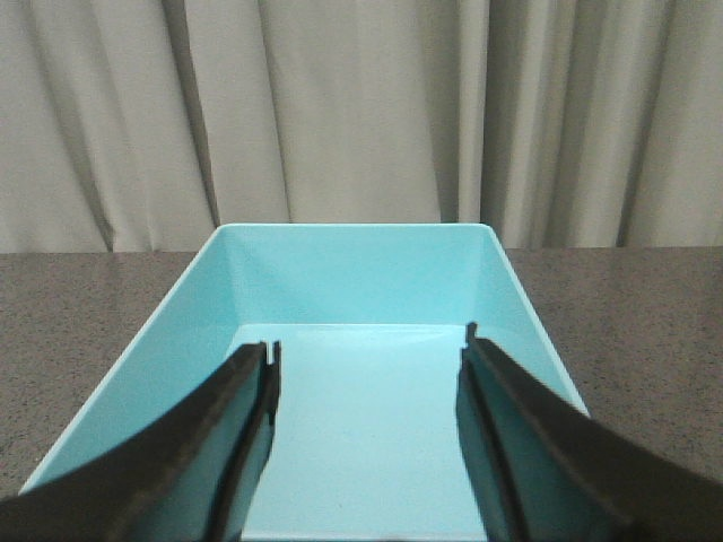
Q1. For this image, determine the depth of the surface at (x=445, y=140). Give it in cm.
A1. 65.6 cm, roughly.

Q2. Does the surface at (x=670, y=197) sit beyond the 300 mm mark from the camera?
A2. yes

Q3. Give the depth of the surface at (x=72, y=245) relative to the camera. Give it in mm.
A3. Roughly 695 mm.

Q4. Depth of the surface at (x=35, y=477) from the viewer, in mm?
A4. Around 228 mm.

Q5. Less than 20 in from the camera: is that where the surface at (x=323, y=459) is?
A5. yes

